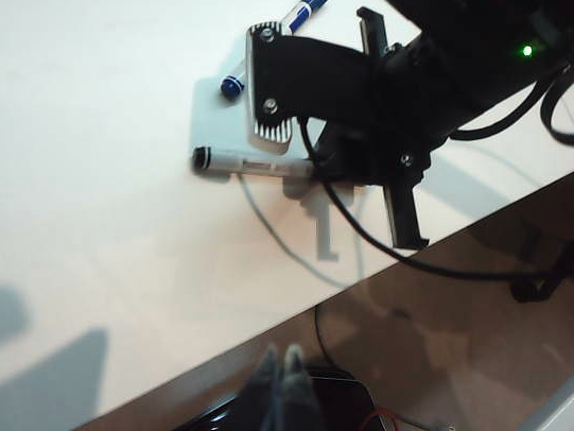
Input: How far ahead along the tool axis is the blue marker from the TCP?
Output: About 27.6 centimeters.
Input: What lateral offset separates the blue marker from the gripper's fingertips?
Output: Left 6.3 centimeters.
